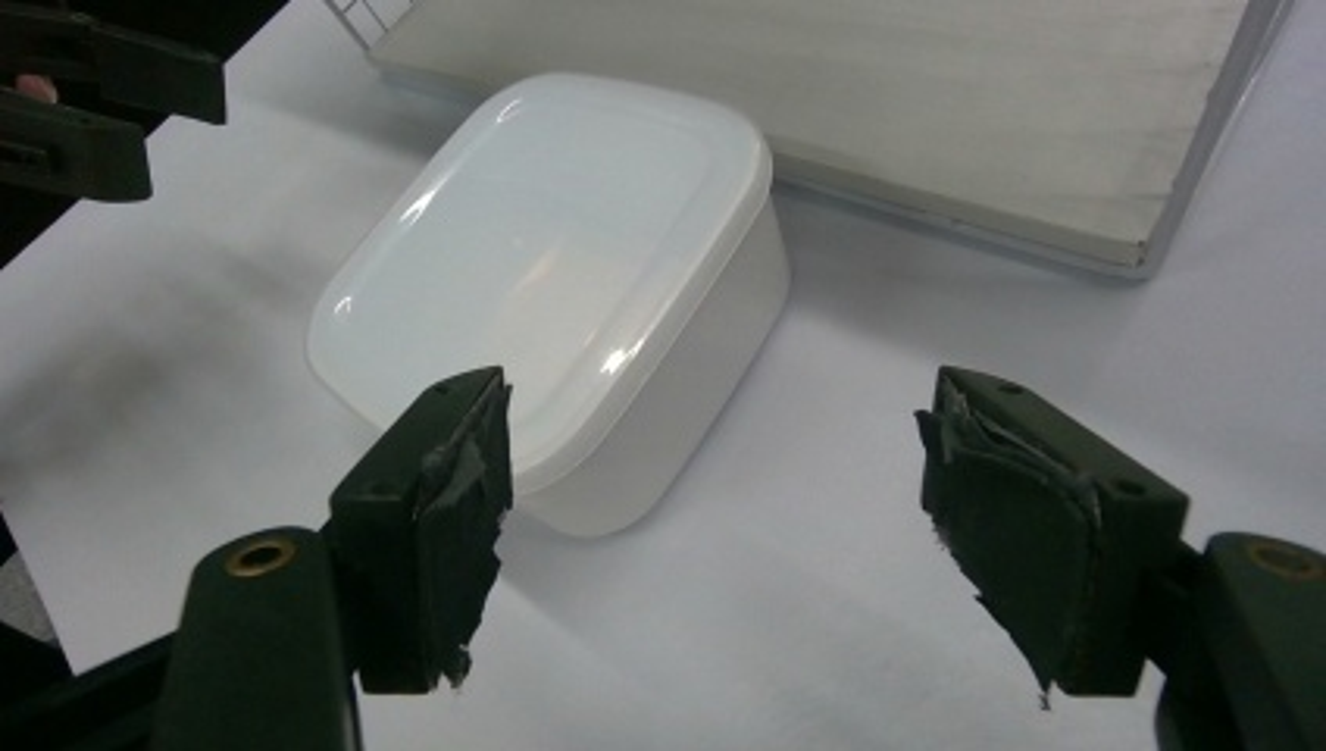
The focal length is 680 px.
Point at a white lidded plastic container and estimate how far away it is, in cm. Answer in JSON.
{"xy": [548, 295], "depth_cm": 17.6}
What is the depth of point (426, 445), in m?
0.082
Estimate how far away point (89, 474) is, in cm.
30.9
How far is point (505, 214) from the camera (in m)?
0.196
